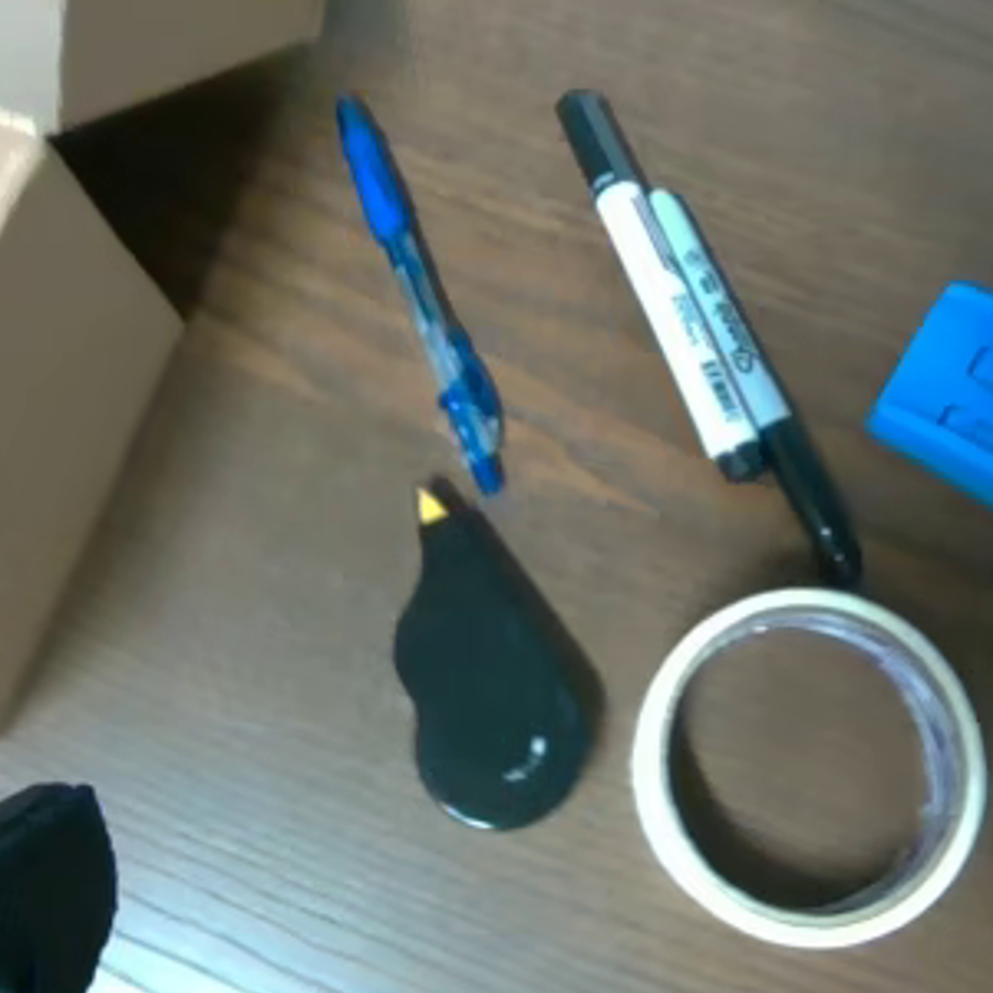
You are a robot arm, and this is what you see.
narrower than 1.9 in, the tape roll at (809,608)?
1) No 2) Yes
1
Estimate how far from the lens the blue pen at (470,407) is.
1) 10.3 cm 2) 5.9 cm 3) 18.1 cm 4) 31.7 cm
4
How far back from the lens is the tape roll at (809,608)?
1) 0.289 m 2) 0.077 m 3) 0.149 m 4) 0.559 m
1
